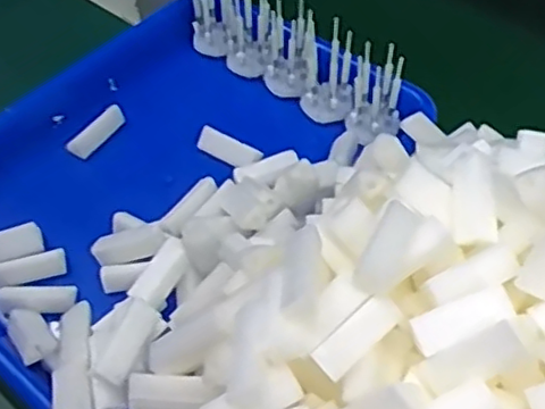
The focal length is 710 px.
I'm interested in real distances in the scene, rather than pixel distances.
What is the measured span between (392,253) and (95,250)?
211 millimetres

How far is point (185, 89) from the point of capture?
60.0 centimetres

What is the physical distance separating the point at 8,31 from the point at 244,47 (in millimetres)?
314

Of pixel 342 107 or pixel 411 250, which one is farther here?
pixel 342 107

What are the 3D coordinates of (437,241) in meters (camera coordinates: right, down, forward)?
(0.077, 0.017, 0.332)

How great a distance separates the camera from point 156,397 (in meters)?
0.36

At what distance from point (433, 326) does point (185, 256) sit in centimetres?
16.9

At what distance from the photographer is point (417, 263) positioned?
0.34 metres

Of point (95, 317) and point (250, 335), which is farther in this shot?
point (95, 317)

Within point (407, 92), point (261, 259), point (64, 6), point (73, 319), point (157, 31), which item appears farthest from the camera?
point (64, 6)

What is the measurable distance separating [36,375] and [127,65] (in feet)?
0.91

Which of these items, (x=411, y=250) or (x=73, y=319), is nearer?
(x=411, y=250)

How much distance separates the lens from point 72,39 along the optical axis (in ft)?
2.52

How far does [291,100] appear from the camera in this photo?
1.825ft

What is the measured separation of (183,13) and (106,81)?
0.283 ft

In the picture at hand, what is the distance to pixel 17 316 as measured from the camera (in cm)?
44.2

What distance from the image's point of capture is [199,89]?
0.60 m

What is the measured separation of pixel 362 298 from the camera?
32.7cm

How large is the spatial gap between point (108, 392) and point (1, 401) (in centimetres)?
10.3

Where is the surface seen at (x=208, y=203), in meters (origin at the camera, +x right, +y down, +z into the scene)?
(-0.042, 0.000, 0.473)

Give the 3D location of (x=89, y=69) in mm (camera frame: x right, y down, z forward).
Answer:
(-145, -106, 565)

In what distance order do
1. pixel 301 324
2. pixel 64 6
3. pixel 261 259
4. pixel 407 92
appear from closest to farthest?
pixel 301 324, pixel 261 259, pixel 407 92, pixel 64 6

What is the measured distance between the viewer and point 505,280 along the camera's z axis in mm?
337
